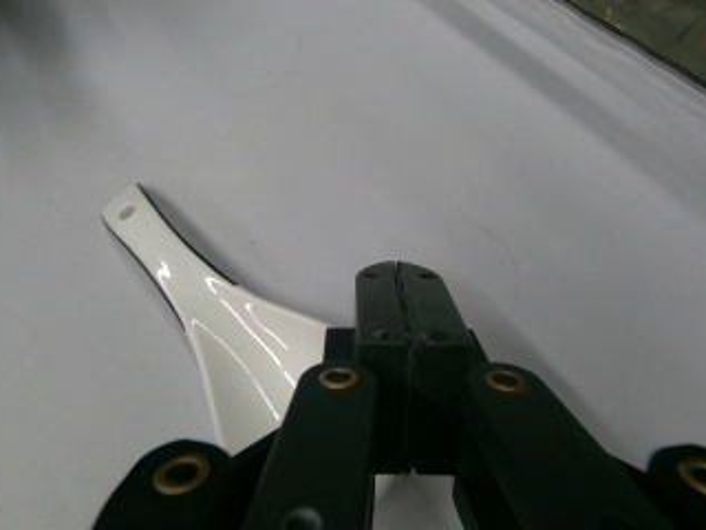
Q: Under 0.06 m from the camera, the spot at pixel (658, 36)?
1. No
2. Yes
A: 1
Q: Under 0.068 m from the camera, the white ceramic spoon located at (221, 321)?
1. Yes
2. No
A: 2
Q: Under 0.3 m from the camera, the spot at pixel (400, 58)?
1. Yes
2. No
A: 1
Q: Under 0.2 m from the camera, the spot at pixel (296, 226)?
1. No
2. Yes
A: 2
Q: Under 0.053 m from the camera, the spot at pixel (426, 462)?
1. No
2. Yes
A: 1
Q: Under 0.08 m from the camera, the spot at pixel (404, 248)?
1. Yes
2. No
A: 2
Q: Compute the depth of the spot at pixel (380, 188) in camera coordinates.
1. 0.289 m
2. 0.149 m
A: 2
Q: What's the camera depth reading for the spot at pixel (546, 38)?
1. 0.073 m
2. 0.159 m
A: 2
